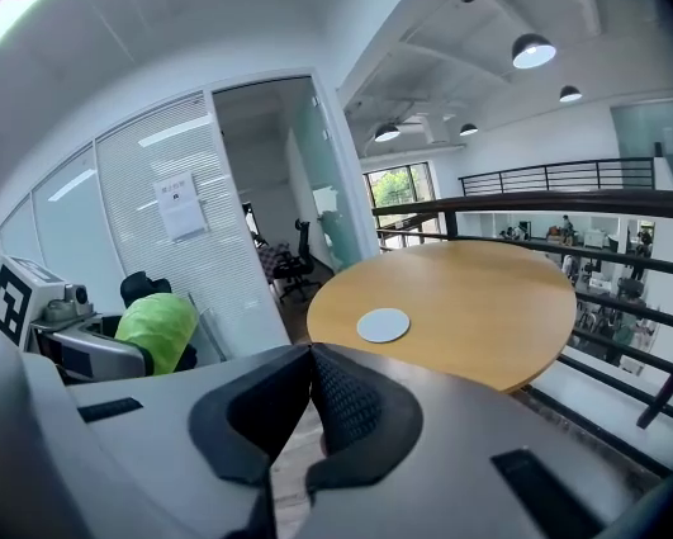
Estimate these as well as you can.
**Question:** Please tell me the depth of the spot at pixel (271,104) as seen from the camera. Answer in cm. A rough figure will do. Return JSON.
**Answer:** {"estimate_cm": 264}

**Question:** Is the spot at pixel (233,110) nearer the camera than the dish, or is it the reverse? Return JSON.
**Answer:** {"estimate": "dish"}

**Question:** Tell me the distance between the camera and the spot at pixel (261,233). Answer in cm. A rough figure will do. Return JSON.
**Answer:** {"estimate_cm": 412}

